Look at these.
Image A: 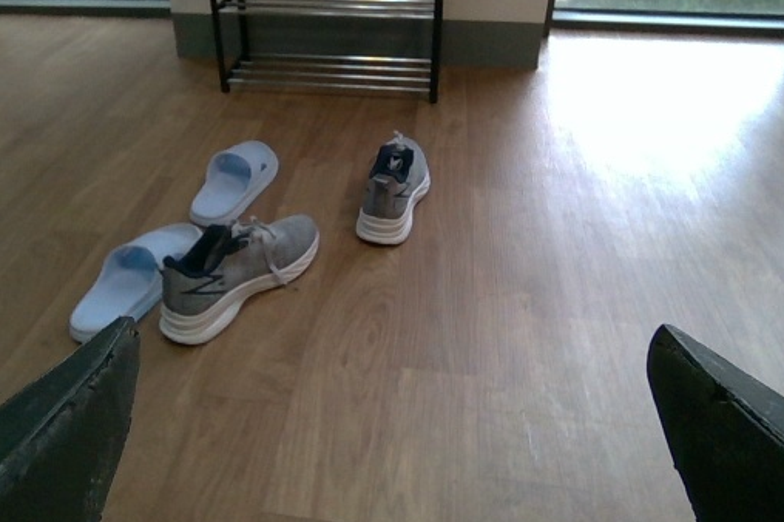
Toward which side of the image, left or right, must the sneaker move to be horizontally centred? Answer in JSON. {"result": "right"}
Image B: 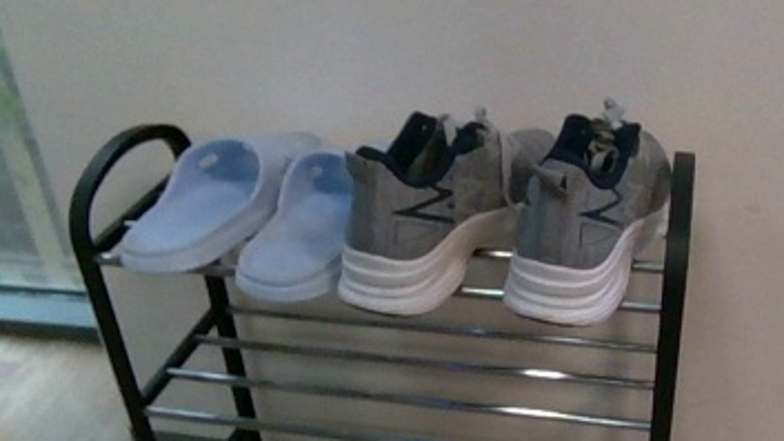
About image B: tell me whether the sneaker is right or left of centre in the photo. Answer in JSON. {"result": "right"}
